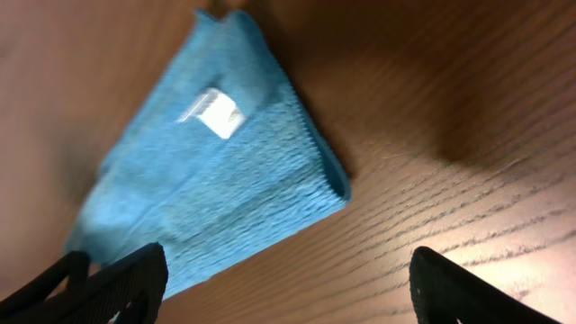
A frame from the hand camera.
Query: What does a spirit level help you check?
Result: Whether a surface is level or upright
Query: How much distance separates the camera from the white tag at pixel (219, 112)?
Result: About 16.0 cm from the camera.
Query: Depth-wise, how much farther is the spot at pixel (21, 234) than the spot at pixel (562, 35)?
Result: It's 35.5 cm farther away.
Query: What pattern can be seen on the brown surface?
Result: Streaky, wood-like grain
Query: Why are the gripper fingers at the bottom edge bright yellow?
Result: They aren't yellow; the gripper fingers are black.
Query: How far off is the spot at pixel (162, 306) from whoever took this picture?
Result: Around 28.0 cm.
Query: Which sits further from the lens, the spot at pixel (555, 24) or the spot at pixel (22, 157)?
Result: It would be the spot at pixel (22, 157).
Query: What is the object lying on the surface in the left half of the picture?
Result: It is a folded piece of blue cloth.
